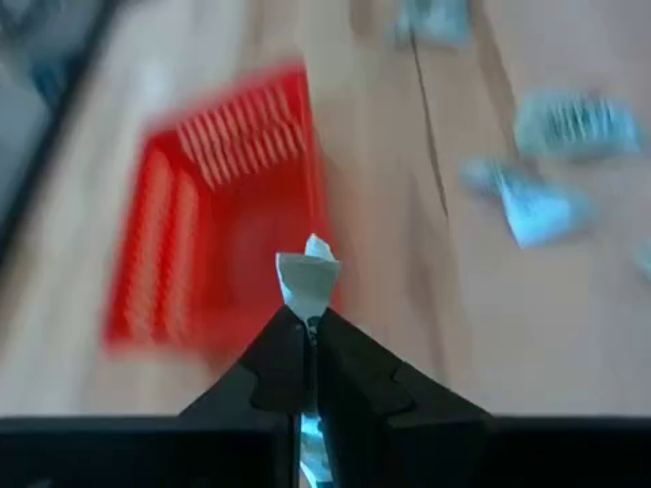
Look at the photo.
Input: Should a centred tool travel towards or away from the right side of the frame to grab the pale green packet seen at 571,126?
Output: Towards
Input: Hooking the pale green packet seen at 571,126 and towing it rightward across the picture would take it which way, away from the centre or toward the centre?
Output: Away from the centre
